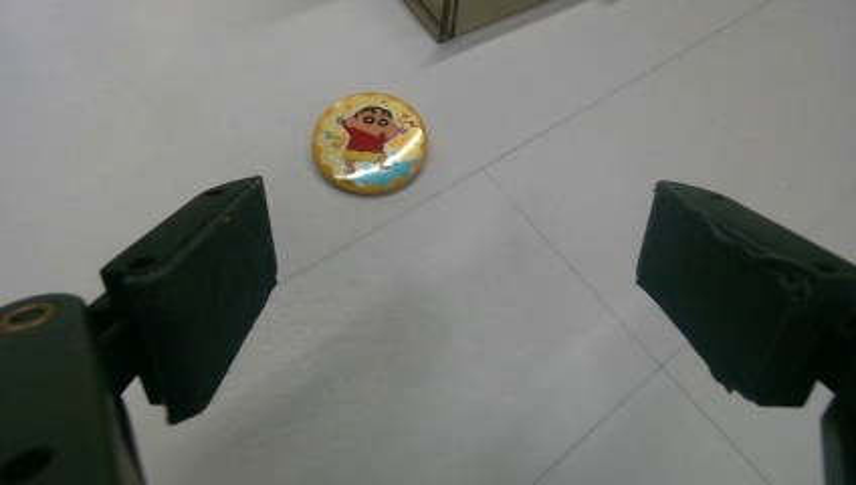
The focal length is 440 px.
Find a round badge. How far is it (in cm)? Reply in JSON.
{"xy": [370, 138], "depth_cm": 16.4}
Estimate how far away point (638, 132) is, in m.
0.184
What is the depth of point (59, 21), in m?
0.195
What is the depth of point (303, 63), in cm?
19.1
